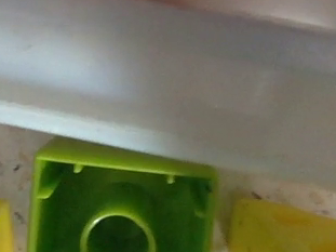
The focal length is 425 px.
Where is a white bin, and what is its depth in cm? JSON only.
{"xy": [146, 70], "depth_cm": 5.4}
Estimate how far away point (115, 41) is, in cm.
5.2
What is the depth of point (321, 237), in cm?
7.1
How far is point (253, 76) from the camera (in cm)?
5.1
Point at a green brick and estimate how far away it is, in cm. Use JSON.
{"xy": [119, 200], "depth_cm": 7.6}
